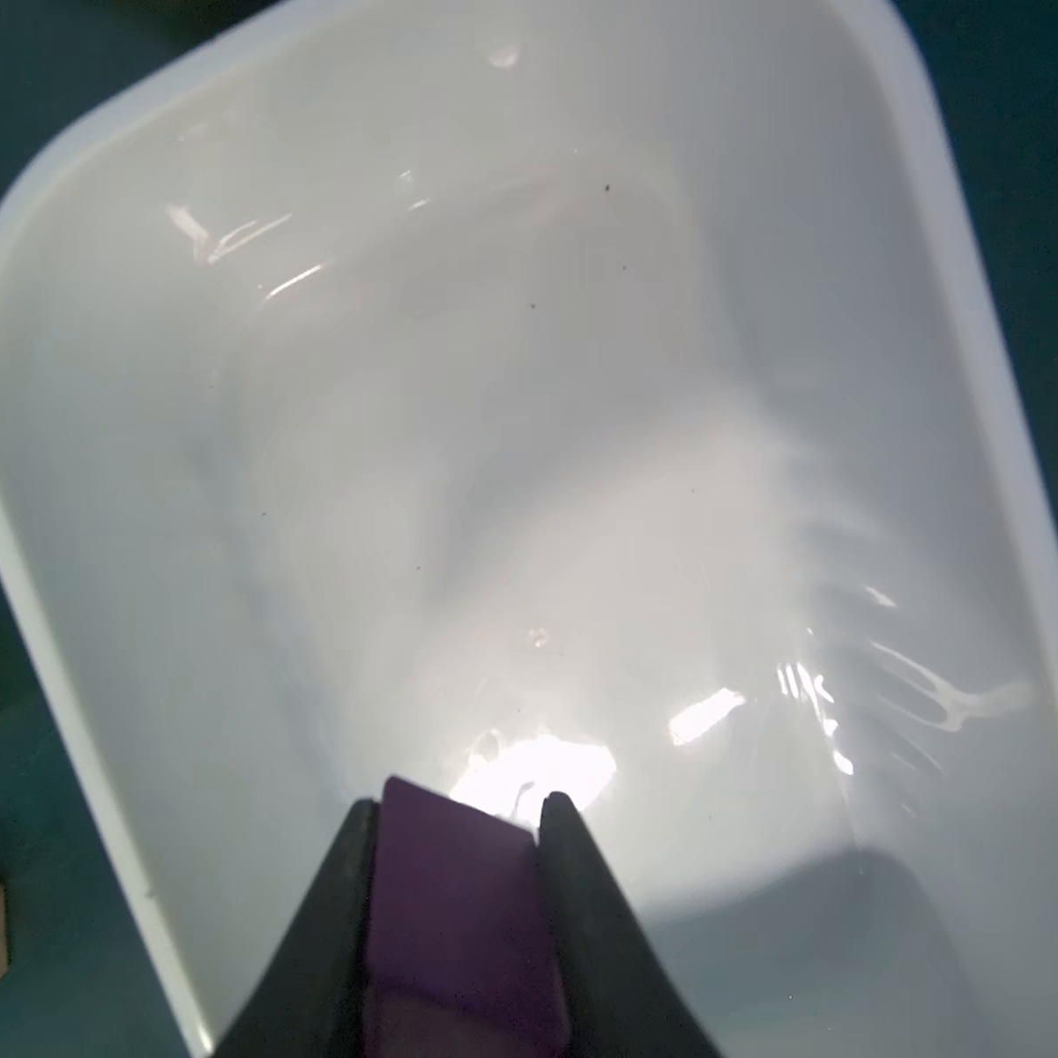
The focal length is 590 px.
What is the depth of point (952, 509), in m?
0.10
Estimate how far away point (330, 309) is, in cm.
15.7
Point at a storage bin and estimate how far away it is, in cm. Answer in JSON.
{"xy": [40, 276], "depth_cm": 10.8}
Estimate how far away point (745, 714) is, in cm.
15.8
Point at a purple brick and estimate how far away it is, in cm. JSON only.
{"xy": [462, 906], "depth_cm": 7.4}
